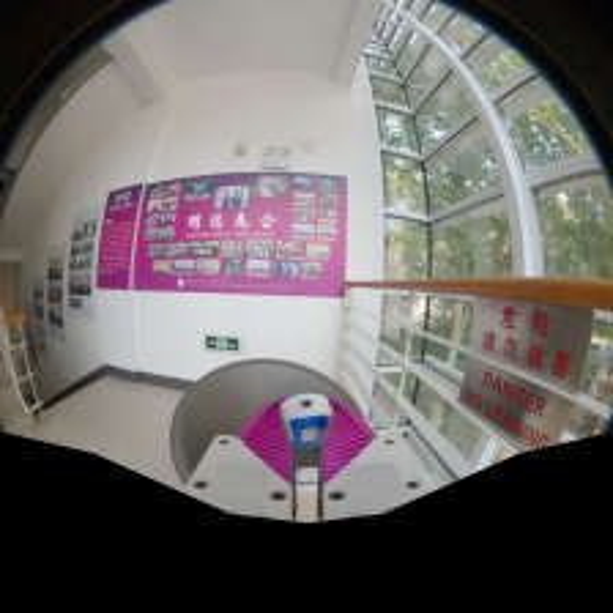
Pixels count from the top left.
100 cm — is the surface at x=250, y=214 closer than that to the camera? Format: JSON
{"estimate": false}
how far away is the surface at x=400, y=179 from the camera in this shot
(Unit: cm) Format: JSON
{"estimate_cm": 225}
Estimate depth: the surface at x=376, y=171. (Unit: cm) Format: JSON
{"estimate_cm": 213}
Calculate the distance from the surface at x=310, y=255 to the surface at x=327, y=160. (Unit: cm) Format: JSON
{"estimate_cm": 103}
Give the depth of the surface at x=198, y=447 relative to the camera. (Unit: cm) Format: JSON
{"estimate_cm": 76}
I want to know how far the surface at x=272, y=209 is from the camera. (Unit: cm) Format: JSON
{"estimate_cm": 211}
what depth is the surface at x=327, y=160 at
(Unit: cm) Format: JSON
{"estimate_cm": 210}
